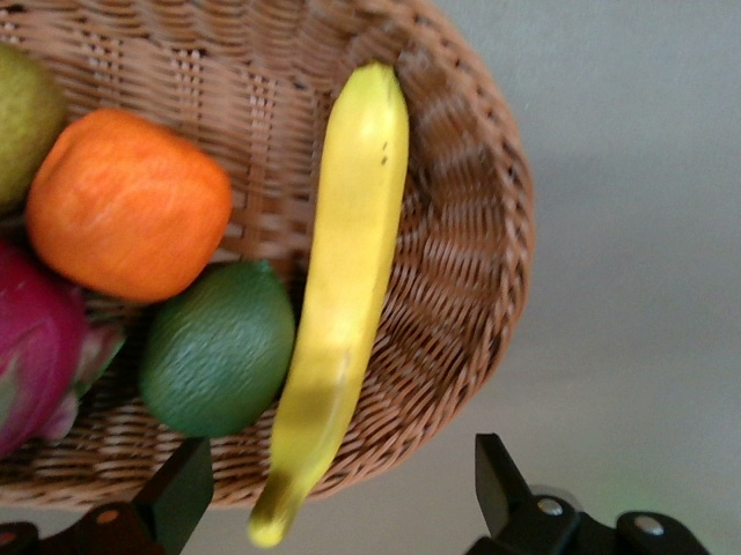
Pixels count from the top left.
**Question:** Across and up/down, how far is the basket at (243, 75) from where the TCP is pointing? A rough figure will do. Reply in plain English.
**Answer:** You point straight at the basket after moving 5 centimetres to the left and 15 centimetres up.

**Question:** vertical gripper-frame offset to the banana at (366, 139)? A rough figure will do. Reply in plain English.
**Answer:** Seen from the wrist camera, the banana sits off the gripper axis vertically, at 11 centimetres up.

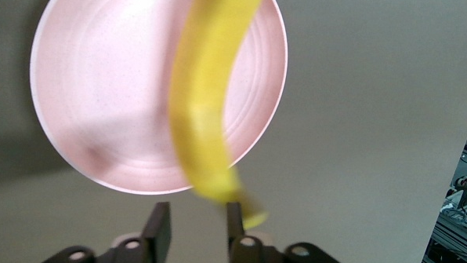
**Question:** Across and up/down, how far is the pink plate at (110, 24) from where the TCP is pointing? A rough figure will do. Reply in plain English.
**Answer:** You point straight at the pink plate after moving 6 centimetres to the left and 11 centimetres up.

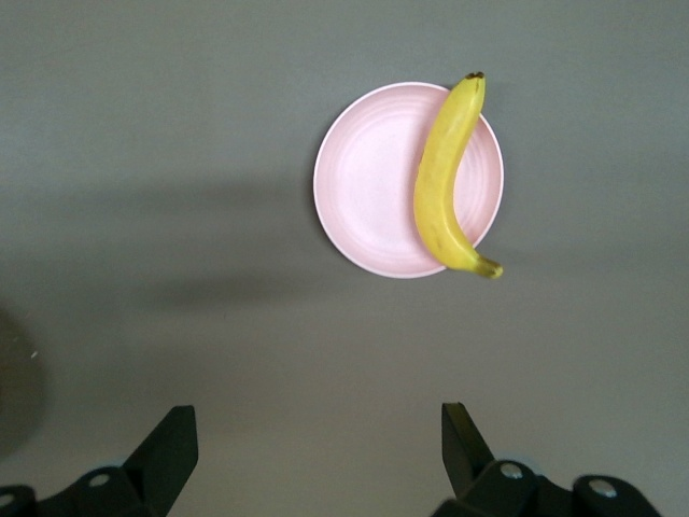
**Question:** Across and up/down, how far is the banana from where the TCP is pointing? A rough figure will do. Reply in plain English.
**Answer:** You point straight at the banana after moving 11 centimetres to the right and 5 centimetres up.

